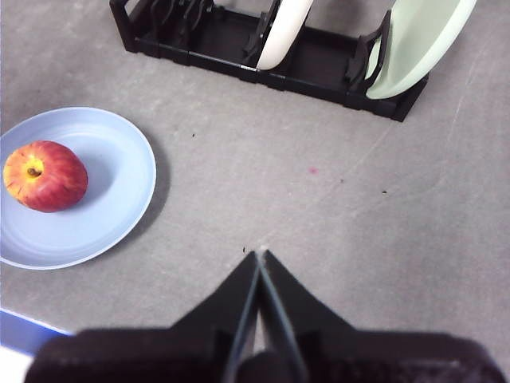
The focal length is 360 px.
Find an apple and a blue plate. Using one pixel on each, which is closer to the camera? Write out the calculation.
Apple: at (45, 175), depth ≈ 35.1 cm
Blue plate: at (114, 151), depth ≈ 44.2 cm
Depths: 35.1 < 44.2
Closer: apple
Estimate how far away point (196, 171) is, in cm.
44.5
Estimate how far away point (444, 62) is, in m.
0.549
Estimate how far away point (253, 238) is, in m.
0.411
